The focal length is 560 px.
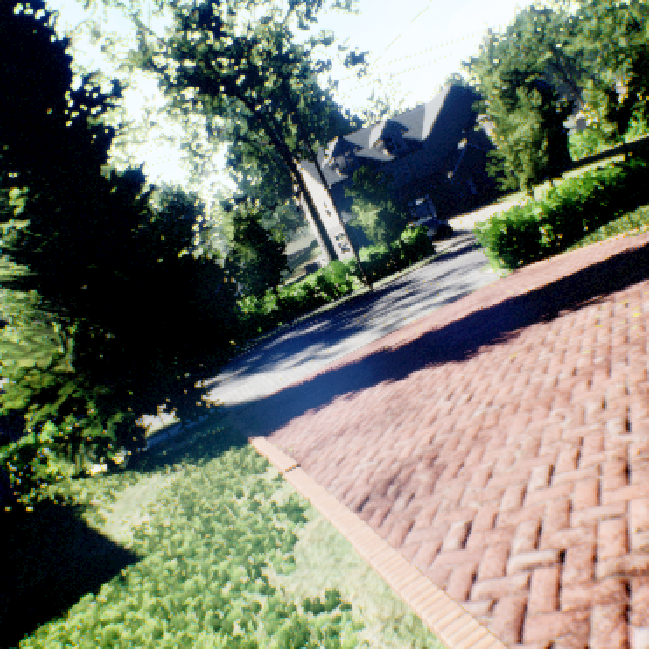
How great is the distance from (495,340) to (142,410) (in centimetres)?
783

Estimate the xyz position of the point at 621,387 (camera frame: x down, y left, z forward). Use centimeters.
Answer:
(52, -254, 475)

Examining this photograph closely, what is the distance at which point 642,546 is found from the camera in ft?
9.49

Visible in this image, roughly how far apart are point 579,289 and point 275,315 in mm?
24573

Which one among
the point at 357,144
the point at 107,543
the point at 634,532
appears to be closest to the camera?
the point at 634,532

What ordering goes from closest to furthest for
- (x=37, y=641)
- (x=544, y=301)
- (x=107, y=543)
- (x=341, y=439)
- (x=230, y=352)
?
1. (x=37, y=641)
2. (x=341, y=439)
3. (x=107, y=543)
4. (x=544, y=301)
5. (x=230, y=352)

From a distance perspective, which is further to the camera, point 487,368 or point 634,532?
point 487,368

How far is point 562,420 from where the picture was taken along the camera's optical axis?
467 cm

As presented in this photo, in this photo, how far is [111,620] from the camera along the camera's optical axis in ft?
15.5

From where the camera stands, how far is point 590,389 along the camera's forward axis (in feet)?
16.4

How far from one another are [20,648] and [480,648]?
4.43 metres

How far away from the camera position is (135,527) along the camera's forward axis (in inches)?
302

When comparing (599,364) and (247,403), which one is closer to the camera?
(599,364)

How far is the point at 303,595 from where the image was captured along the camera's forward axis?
394cm

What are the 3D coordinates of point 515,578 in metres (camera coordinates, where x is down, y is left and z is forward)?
(1.37, -1.05, 3.12)

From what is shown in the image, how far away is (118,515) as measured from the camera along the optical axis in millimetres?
8817

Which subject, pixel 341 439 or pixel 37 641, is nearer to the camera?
pixel 37 641

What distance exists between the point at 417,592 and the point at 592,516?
43.7 inches

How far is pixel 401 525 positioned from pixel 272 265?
25.5 meters

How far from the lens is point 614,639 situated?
2458mm

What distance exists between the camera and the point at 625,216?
17161 millimetres

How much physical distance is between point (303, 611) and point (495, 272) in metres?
16.5

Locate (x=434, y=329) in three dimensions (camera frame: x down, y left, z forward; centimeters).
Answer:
(8, -258, 1297)
